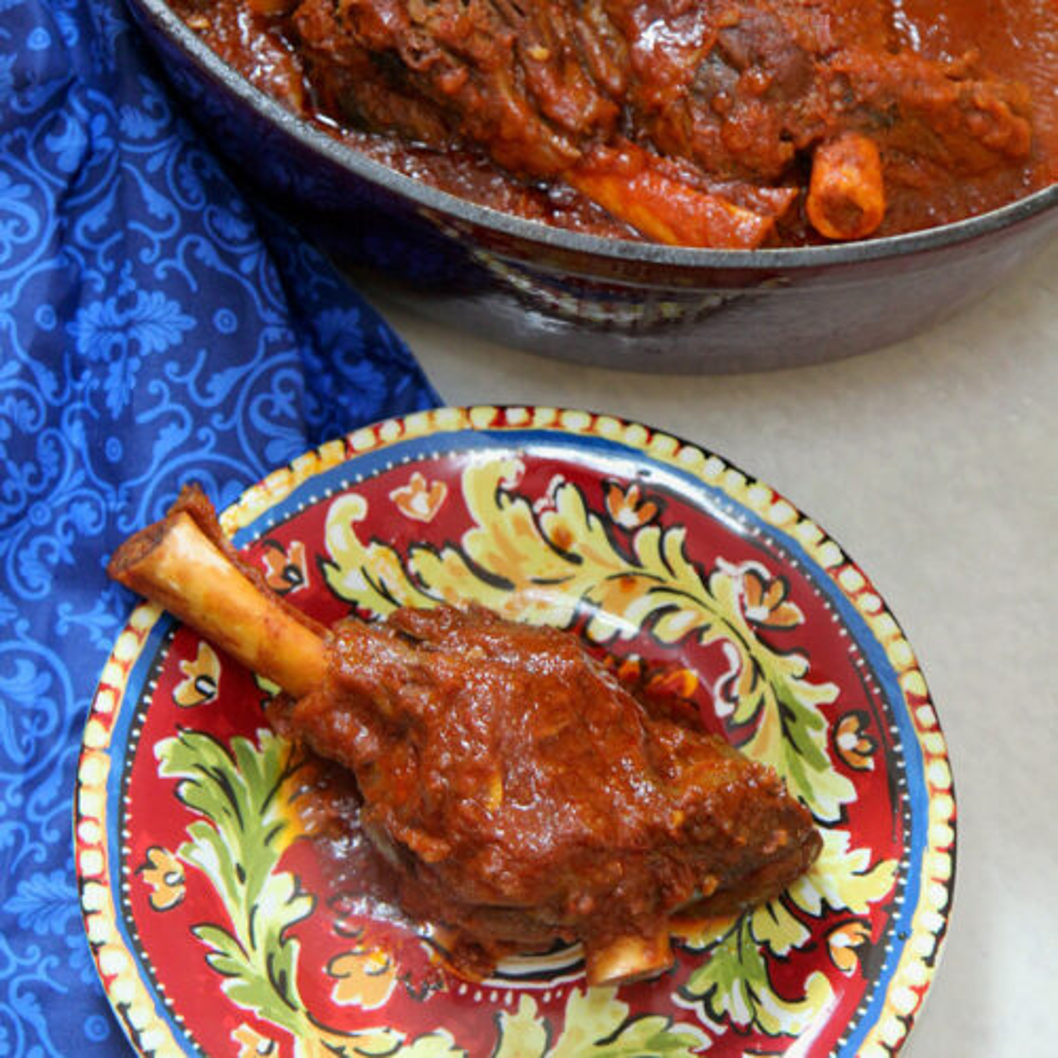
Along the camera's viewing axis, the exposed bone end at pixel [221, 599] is 60.0 cm out.
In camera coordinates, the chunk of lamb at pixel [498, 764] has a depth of 57.5 cm.
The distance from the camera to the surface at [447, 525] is 64.6 cm.
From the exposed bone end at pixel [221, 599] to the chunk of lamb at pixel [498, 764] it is 8.6 cm.
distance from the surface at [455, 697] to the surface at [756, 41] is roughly 19.6 cm
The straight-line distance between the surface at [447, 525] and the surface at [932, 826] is 15.5 cm.
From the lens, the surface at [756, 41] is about 62.8 cm away.
